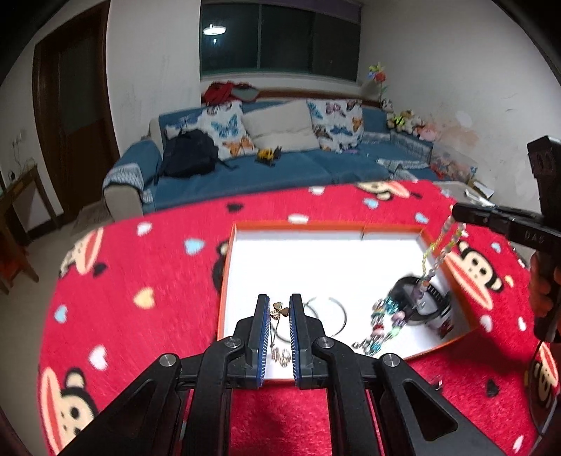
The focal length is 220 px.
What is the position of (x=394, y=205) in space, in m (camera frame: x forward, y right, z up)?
(0.401, 0.238, 0.080)

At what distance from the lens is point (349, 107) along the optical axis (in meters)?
1.626

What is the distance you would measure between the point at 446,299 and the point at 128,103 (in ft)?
6.847

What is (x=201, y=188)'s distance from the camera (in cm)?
107.8

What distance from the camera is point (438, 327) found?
0.672 ft

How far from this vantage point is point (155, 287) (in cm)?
23.9

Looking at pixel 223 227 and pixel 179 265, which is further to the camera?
pixel 223 227

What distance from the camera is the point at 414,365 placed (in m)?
0.175

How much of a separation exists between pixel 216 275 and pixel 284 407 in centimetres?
17.3

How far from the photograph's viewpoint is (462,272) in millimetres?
274

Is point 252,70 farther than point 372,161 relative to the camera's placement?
Yes

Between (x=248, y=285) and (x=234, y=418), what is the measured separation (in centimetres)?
14.9

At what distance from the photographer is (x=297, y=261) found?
275 mm

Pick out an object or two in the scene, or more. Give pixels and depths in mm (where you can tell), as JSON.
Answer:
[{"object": "bracelet", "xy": [439, 260]}, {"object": "thin gold necklace", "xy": [279, 310]}, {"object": "orange-rimmed white tray", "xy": [316, 259], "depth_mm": 280}, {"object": "blue sofa", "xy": [266, 165], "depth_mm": 1328}, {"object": "red monkey-print cloth", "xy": [140, 280], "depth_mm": 244}, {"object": "black band", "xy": [417, 306]}]

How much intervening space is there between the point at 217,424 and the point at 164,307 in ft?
0.722

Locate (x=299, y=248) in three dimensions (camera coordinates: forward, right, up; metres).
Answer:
(0.291, 0.025, -0.006)

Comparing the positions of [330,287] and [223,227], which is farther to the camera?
[223,227]

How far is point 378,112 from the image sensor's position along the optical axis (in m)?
1.856
